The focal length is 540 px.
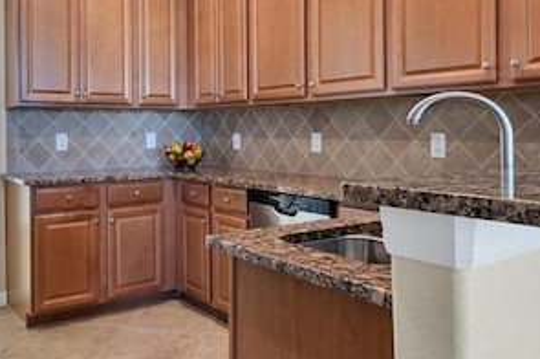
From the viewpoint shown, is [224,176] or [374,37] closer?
[374,37]

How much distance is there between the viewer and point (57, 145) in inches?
150

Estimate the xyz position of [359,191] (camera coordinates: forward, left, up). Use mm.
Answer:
(906, -140, -16)

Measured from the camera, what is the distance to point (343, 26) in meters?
2.91

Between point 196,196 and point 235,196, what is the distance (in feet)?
1.41

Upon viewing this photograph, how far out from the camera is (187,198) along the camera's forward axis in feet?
12.3

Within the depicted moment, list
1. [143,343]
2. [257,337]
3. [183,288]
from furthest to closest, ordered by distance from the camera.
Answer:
[183,288] → [143,343] → [257,337]

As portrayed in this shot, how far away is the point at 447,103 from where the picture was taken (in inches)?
113

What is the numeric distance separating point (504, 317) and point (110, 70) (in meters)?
3.32

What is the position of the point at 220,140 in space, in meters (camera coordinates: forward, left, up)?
(4.42, 0.42, 0.33)

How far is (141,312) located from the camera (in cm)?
366

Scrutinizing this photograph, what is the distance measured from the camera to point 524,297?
0.92 m

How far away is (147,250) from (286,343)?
2.60 metres

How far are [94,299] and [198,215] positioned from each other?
0.88 m

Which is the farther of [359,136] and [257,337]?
[359,136]

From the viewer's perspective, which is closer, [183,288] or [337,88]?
[337,88]

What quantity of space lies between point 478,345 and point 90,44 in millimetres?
3345

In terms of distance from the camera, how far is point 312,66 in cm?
311

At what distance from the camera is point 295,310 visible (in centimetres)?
124

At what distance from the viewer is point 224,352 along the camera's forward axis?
308 centimetres

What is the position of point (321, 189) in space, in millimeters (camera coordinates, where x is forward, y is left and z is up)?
(2867, -249, -44)

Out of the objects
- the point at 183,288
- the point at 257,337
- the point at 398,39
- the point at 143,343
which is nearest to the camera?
the point at 257,337

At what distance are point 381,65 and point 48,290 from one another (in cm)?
237
